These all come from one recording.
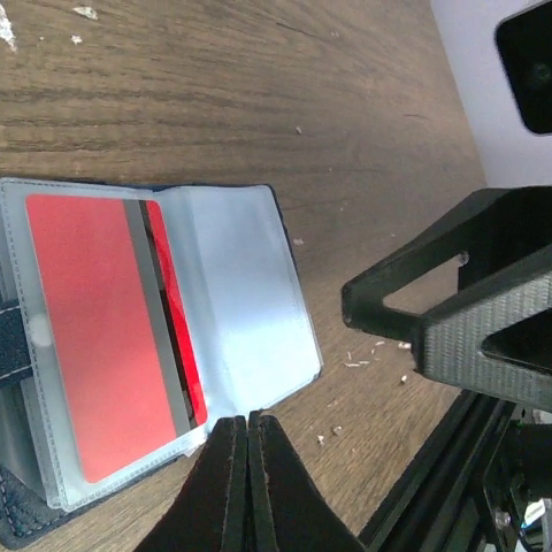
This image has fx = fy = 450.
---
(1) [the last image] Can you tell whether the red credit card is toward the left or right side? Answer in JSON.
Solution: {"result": "left"}
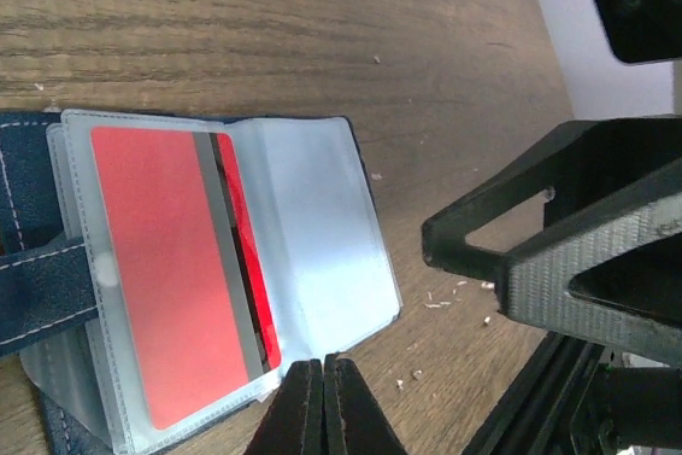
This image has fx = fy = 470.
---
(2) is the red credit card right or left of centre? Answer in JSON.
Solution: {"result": "left"}
